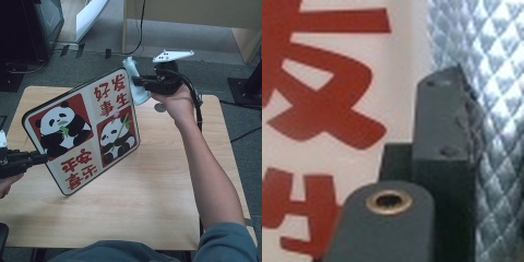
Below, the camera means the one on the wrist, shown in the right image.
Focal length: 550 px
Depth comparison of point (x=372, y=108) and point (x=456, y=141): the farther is point (x=372, y=108).
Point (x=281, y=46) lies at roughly 12.7 centimetres from the camera.
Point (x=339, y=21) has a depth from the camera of 11.9 centimetres.
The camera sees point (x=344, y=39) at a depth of 12.1 centimetres.
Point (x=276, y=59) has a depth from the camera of 12.9 centimetres.
